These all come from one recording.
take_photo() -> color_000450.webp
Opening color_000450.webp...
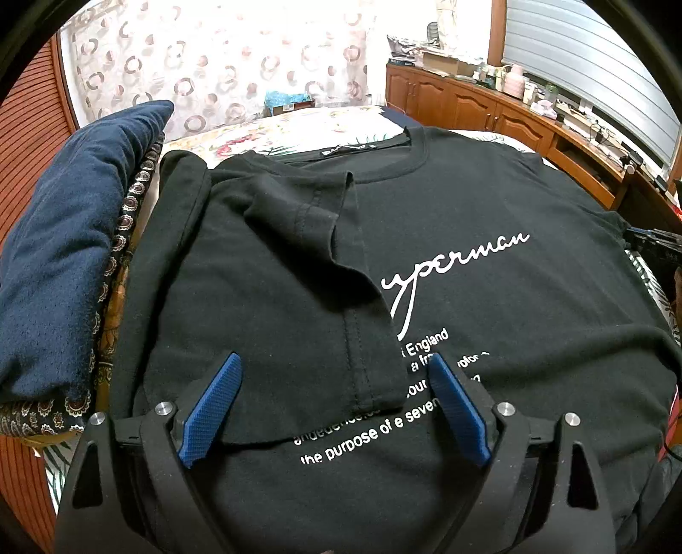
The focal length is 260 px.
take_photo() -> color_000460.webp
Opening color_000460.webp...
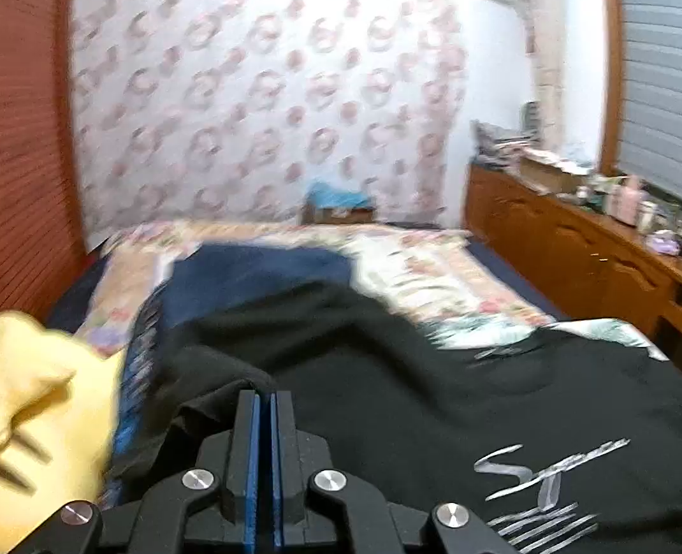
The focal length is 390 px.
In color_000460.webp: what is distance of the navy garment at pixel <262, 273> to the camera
301mm

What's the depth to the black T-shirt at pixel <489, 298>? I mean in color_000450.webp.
132mm

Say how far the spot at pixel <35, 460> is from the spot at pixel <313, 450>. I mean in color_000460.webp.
394mm

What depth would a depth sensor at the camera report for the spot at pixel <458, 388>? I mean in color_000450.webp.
83mm

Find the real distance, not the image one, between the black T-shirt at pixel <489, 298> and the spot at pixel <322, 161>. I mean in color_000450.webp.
180mm

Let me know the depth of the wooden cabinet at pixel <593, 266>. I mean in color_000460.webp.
1462mm

